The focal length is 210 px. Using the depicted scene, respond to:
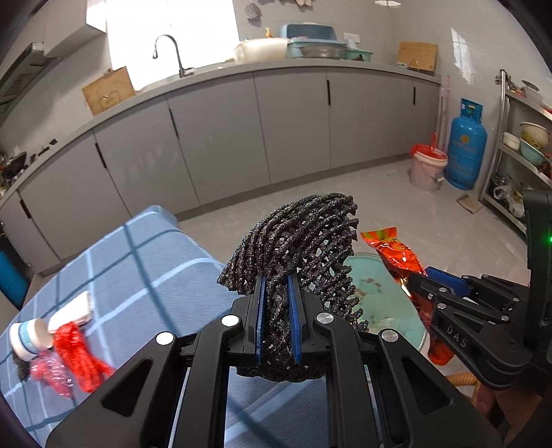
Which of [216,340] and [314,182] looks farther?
[314,182]

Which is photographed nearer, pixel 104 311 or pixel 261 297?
pixel 261 297

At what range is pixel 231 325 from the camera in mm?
72

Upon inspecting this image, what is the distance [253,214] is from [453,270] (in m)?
1.089

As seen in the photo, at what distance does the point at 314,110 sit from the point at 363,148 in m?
0.475

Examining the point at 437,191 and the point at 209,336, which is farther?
the point at 437,191

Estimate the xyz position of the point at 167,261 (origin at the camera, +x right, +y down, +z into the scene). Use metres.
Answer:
(-0.157, 0.052, 0.285)

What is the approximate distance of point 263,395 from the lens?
0.141 metres

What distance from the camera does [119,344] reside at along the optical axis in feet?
0.596

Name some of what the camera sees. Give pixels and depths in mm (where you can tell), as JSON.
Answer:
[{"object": "black foam net sleeve", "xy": [300, 238]}, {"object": "paper cup", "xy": [29, 339]}, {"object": "basin", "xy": [380, 293], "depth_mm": 393}, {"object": "blue checked tablecloth", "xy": [138, 262], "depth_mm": 290}, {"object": "white wrapper", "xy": [71, 312]}]

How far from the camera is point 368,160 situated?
4.536 feet

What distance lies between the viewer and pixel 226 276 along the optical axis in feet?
0.447

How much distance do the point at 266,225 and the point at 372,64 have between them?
141.0cm

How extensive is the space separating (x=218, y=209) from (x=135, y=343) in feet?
3.666

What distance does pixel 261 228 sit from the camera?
0.140m

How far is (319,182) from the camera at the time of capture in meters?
1.355

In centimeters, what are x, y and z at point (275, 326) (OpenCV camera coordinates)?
(0.1, 5.3, 10.4)

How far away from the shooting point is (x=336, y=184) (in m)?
1.323
